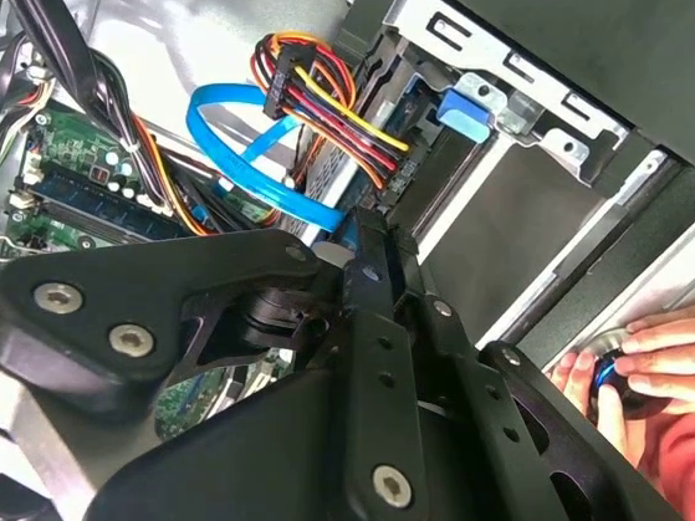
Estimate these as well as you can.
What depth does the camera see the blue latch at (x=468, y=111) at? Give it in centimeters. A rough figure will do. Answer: About 15 cm.
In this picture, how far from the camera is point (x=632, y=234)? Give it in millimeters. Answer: 163 mm or so.
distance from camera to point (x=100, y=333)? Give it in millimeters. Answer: Approximately 67 mm.
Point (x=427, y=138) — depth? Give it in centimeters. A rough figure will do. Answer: 16 cm from the camera.
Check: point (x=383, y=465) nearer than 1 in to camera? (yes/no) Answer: No
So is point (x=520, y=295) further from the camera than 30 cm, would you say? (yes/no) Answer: No
